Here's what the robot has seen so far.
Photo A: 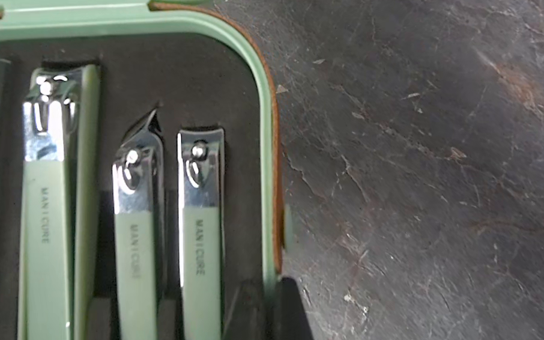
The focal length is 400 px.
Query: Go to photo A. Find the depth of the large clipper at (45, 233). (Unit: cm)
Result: 11.0 centimeters
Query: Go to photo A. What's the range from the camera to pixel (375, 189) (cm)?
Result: 19.8 centimeters
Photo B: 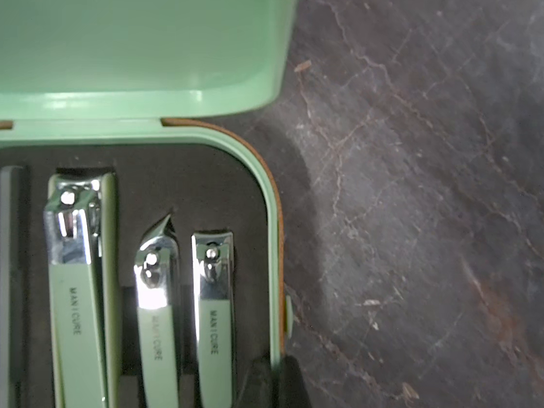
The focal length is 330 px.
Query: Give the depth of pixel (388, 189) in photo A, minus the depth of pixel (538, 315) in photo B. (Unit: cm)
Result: 8.0 centimeters
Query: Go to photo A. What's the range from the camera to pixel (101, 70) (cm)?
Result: 11.1 centimeters
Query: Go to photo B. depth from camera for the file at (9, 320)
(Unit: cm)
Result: 9.8 centimeters
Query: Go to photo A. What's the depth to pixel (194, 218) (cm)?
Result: 10.8 centimeters
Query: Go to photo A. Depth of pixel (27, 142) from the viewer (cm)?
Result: 10.9 centimeters
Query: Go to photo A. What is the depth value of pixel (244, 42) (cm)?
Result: 10.2 centimeters
